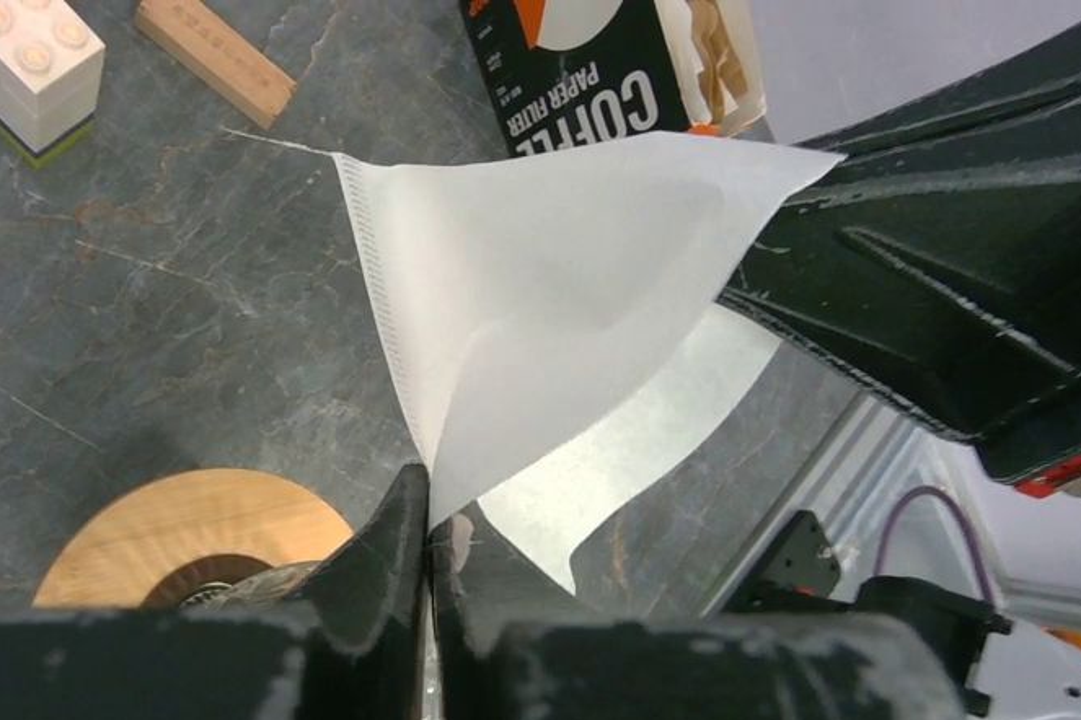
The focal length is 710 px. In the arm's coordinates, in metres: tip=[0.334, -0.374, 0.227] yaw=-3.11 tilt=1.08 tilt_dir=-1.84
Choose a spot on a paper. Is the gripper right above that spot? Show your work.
Paper: pixel (550, 261)
Going straight down, the gripper lands at: (429, 481)
Error right in the picture ≈ 0.014 m
Error up in the picture ≈ 0.044 m
Picture right, in the arm's axes = (cos(yaw), sin(yaw)) = (cos(-3.11), sin(-3.11)) = (-1.000, -0.032)
Picture up, in the arm's axes = (-sin(yaw), cos(yaw)) = (0.032, -1.000)
Move = error right * picture right + error up * picture up = 0.014 * (-1.000, -0.032) + 0.044 * (0.032, -1.000) = (-0.013, -0.044) m
Target = tip + move = (0.334, -0.374) + (-0.013, -0.044) = (0.321, -0.418) m
Distance to move = sqrt((-0.013)^2 + (-0.044)^2) = 0.046 m
Lined up (within 0.02 m)? 0.046 >= 0.02, so no
